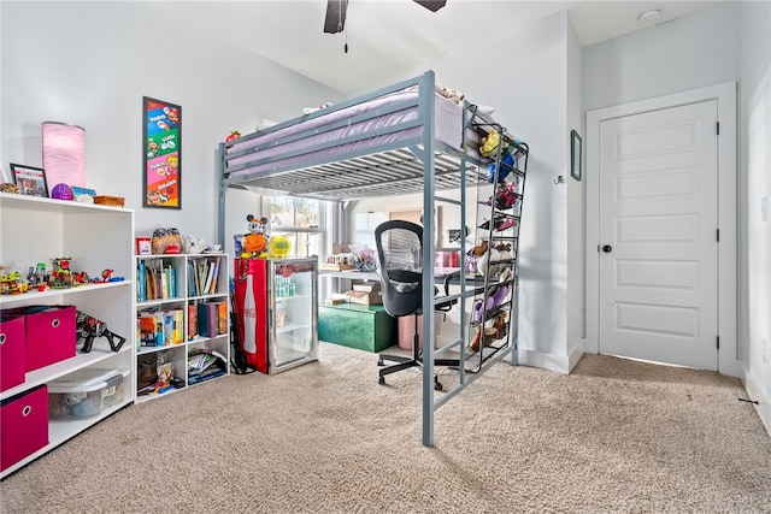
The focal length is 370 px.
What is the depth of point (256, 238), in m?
2.986
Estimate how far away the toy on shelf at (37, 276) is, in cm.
198.4
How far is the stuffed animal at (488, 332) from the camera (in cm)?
251.8
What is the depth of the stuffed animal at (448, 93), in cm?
206.2
